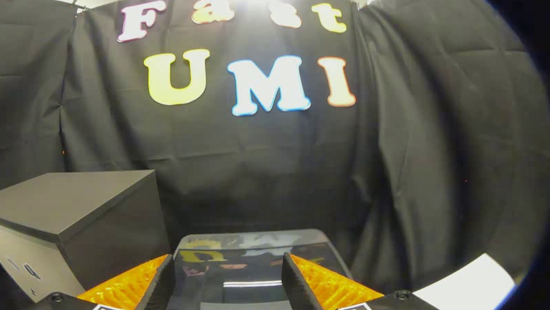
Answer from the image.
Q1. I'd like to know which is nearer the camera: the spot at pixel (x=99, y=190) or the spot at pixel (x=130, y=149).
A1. spot at pixel (x=99, y=190)

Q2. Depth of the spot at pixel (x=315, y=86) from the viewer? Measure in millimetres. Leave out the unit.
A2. 1030

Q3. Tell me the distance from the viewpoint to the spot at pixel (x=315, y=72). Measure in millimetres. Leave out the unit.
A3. 1027

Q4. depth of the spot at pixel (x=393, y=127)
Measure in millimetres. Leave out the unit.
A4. 938

